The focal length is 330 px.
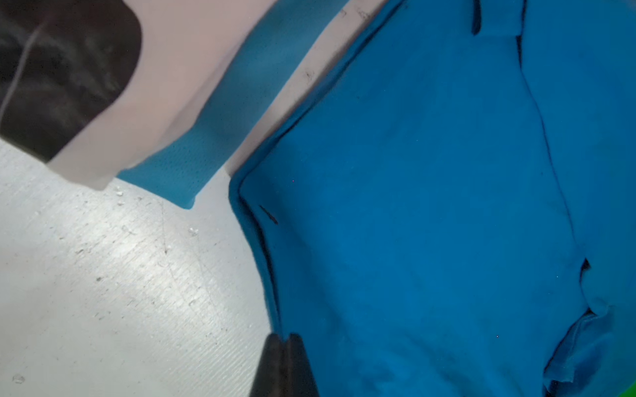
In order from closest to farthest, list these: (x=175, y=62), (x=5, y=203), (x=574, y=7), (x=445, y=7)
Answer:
1. (x=175, y=62)
2. (x=5, y=203)
3. (x=445, y=7)
4. (x=574, y=7)

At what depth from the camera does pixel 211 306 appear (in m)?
0.187

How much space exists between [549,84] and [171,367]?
0.920ft

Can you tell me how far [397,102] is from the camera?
0.582ft

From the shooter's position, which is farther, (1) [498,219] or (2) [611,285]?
(2) [611,285]

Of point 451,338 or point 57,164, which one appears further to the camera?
point 451,338

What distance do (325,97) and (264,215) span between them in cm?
6.5

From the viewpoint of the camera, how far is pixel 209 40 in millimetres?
84

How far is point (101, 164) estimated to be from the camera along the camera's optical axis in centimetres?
8.7

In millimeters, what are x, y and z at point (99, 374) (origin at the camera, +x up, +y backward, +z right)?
(-87, -172, -117)

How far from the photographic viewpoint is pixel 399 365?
0.813ft

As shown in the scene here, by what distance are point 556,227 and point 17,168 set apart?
0.353 m

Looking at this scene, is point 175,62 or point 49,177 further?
point 49,177

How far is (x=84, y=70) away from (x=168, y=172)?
5.1 centimetres

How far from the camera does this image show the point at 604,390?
1.583ft

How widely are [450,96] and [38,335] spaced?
23.9 centimetres

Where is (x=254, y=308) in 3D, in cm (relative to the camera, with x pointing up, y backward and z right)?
(-6.0, -20.0, -3.9)

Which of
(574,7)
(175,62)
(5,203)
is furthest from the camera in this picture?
(574,7)

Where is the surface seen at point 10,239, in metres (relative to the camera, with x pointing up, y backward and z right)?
(-0.016, -0.128, -0.131)

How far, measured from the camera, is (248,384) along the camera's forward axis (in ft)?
0.733

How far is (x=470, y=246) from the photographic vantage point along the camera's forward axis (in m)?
0.247

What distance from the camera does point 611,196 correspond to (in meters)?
0.304

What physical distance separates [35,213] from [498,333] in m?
0.330
